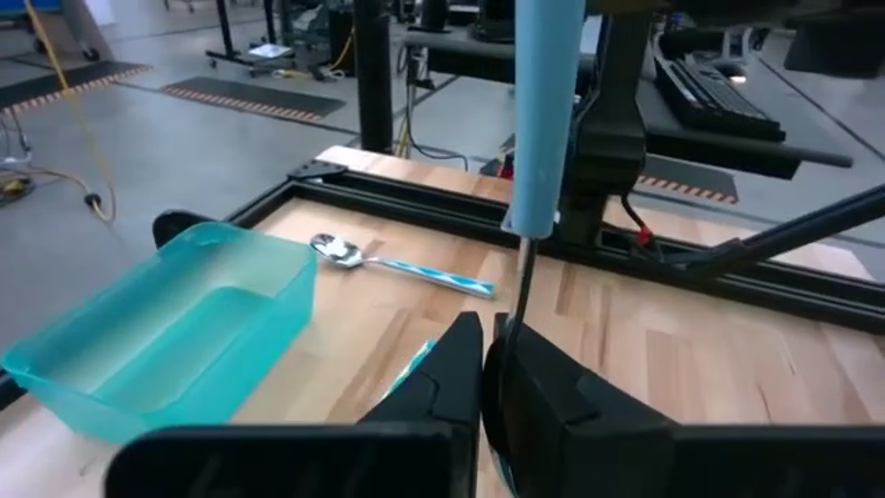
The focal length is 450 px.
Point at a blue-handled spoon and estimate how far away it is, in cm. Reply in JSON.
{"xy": [336, 249], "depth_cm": 48.5}
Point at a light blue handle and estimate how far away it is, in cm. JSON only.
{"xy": [465, 284], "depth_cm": 45.9}
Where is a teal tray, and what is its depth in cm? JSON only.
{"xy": [152, 358], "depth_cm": 35.9}
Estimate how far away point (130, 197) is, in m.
2.183
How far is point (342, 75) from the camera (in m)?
4.122
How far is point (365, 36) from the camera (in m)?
1.667
